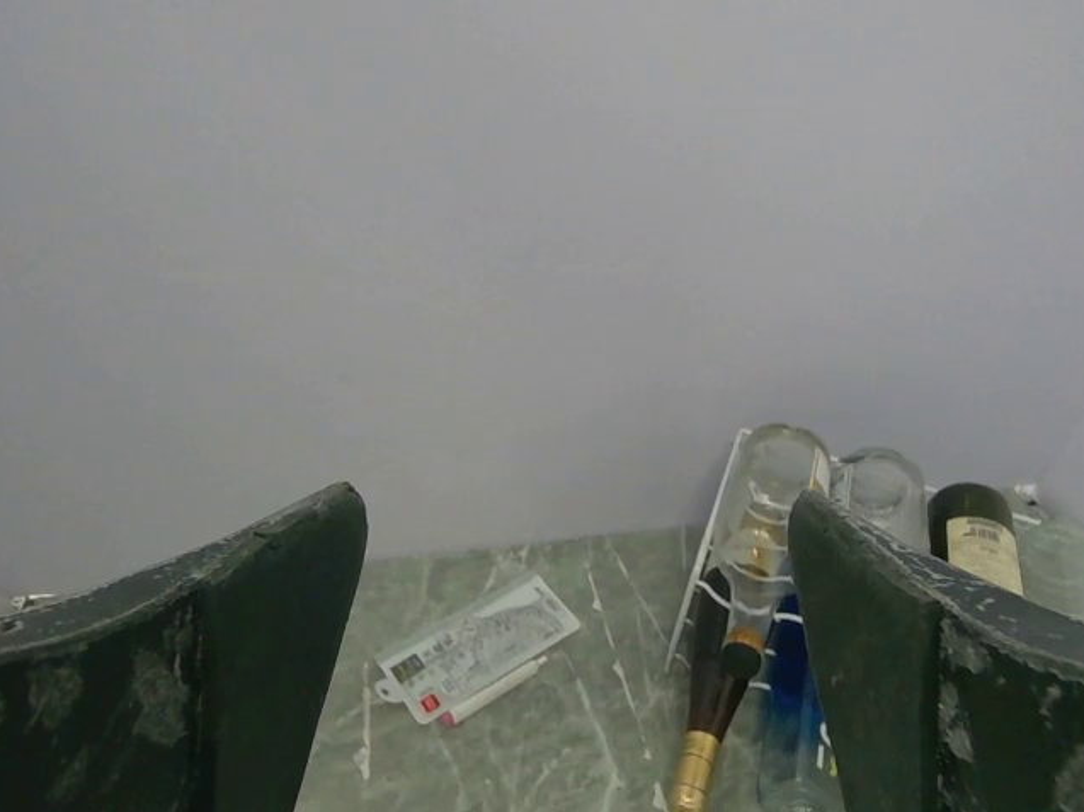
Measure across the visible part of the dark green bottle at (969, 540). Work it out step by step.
True size ≈ 6.7 cm
Endpoints: (932, 546), (1013, 535)
Apparent size = √((1013 - 932)² + (546 - 535)²) = 82 px
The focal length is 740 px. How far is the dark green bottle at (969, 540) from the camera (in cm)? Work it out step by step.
Depth = focal length × true size / apparent size = 740 × 6.7 / 82 = 60.5 cm
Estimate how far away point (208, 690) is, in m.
0.091
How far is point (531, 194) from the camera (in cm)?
56.8
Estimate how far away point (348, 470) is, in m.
0.673
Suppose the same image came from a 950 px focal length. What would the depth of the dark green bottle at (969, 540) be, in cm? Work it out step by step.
Depth = focal length × true size / apparent size = 950 × 6.7 / 82 = 77.6 cm
